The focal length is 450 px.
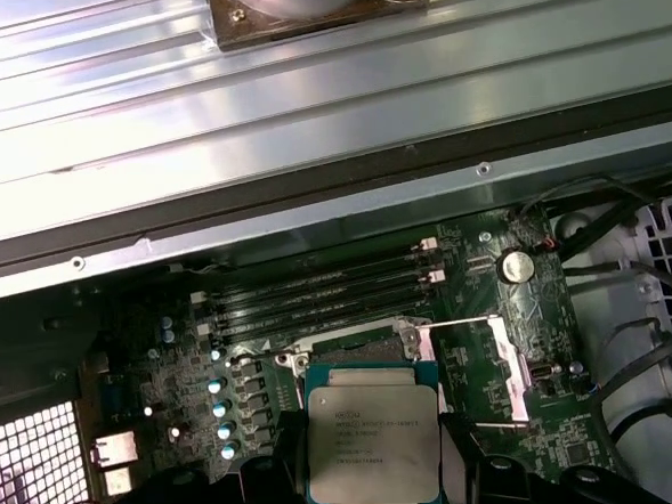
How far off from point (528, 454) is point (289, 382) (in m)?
0.16

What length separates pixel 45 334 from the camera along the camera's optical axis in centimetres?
21.1

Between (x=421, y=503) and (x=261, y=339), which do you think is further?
(x=261, y=339)

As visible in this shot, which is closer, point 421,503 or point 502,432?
point 421,503

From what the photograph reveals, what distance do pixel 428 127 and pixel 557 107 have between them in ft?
0.30

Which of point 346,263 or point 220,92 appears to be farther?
point 220,92

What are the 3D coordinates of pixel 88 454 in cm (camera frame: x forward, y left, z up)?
(25.9, 14.2, -11.6)

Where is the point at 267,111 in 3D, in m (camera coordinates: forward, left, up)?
(0.322, 0.049, 0.100)

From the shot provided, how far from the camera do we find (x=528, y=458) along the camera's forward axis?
0.28m

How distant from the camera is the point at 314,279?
295 millimetres

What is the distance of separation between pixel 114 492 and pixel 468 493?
0.24 meters

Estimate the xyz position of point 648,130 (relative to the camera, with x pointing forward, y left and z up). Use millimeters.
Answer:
(144, -103, 40)

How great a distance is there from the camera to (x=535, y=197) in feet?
0.91

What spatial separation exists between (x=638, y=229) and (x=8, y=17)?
47.9 centimetres

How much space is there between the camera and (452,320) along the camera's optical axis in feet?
0.95

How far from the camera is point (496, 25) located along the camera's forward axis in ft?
1.04

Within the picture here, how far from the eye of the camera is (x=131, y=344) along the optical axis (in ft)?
0.98

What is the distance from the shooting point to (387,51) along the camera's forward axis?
32.0cm

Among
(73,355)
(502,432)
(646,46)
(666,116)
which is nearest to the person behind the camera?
(666,116)

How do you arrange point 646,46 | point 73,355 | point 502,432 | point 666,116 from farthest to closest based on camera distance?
point 646,46 → point 502,432 → point 73,355 → point 666,116

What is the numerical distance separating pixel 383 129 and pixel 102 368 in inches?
9.36

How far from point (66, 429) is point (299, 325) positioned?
0.14 metres

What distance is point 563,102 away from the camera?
30.9 centimetres
